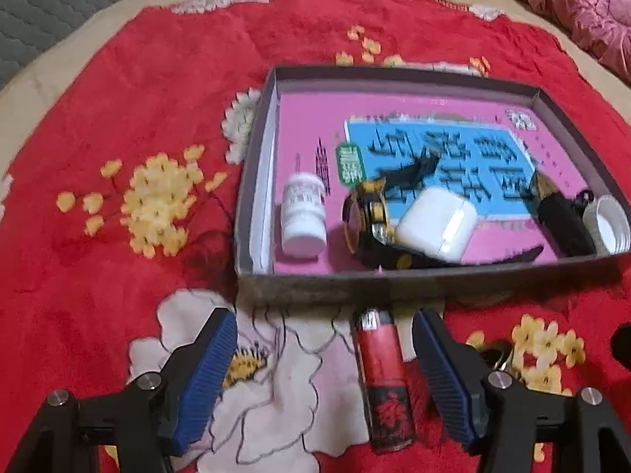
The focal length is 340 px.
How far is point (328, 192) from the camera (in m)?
0.232
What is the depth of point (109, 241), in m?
0.200
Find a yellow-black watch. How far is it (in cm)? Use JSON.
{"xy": [375, 220], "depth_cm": 16.8}
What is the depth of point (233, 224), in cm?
21.3
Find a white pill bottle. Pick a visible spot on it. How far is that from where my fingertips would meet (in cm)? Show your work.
Where the fingertips would meet: pixel (326, 313), depth ≈ 13.1 cm
White pill bottle: pixel (304, 216), depth ≈ 18.7 cm
Forward = object depth - fingertip depth = 18.7 - 13.1 = 5.6 cm
Right of the fingertips ≈ -1.3 cm
Down from the fingertips ≈ -4.0 cm
Distance = √(forward² + right² + down²) = √(5.6² + (-1.3)² + (-4.0)²) = 7.0 cm
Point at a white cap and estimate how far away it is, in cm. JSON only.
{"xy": [607, 223], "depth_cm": 20.0}
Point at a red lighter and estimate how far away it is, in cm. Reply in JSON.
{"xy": [382, 381], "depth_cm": 15.6}
